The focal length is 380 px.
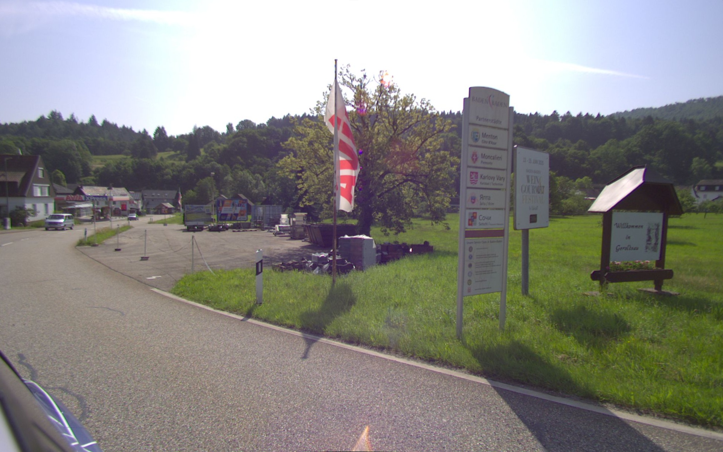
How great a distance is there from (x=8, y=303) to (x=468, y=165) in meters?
9.44

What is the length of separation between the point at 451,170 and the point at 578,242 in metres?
17.5

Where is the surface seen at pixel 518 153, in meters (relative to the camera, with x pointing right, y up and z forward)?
(2.30, 0.98, 5.32)

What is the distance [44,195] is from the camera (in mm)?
59161

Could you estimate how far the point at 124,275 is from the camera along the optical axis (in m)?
12.7

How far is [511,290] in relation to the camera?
8.10 metres

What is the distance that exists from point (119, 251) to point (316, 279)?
56.8ft

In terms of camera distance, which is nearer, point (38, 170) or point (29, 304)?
point (29, 304)

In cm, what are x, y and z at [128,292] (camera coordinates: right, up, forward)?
(-565, -163, 932)

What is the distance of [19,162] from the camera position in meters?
56.1

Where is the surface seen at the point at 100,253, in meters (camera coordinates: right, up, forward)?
(-14.29, -1.57, 21.03)

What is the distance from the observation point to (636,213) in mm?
7767

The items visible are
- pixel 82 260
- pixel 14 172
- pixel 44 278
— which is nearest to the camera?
pixel 44 278

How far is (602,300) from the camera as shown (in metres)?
6.76

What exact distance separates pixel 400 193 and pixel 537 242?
13.2 metres

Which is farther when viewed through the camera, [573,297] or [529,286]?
[529,286]

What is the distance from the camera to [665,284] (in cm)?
818

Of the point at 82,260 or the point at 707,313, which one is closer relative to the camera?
the point at 707,313

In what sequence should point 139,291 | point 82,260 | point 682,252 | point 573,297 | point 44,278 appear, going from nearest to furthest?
point 573,297 < point 139,291 < point 44,278 < point 82,260 < point 682,252

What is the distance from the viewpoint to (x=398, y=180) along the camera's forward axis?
2343 cm

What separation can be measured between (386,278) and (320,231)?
1415 centimetres

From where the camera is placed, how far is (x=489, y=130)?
16.5ft

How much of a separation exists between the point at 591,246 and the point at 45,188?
242ft
